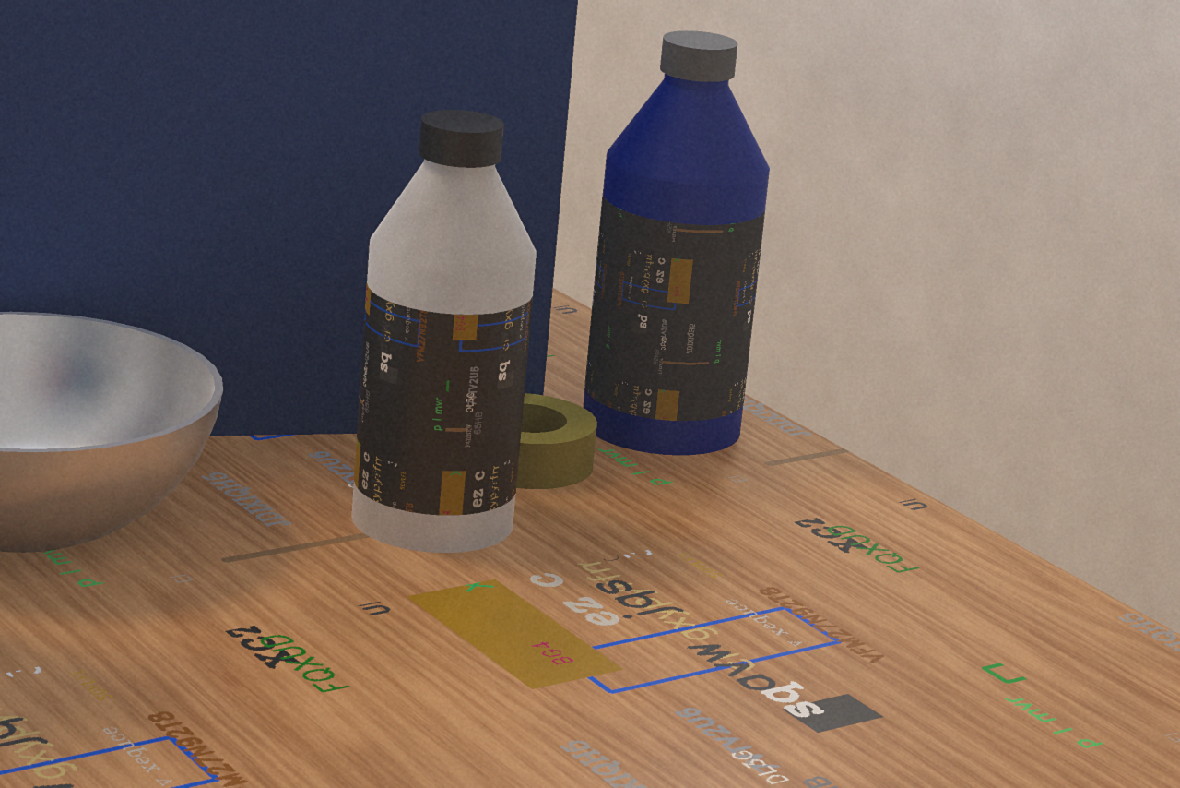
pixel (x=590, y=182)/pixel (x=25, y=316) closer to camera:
pixel (x=25, y=316)
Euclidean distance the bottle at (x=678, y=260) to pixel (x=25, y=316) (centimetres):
26
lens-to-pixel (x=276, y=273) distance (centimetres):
121
